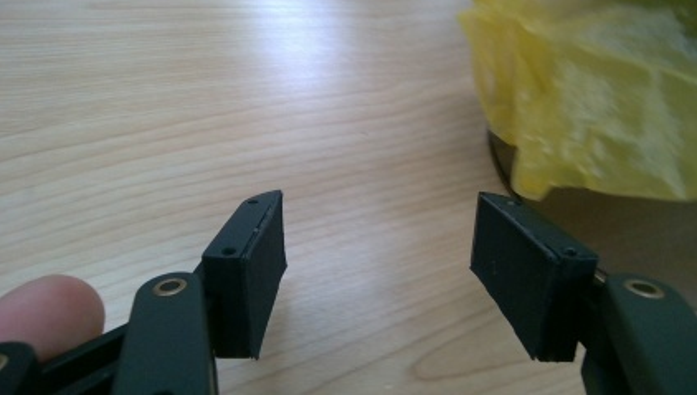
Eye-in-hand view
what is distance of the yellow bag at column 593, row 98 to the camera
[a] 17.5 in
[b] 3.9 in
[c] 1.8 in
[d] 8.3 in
b

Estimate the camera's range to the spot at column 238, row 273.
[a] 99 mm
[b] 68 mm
b

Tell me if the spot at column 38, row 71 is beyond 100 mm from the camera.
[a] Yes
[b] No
a

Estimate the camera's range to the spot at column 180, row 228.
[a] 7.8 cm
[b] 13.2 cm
b

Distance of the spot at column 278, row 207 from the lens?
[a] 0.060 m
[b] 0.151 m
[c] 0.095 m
c

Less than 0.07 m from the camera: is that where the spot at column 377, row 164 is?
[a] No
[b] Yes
a

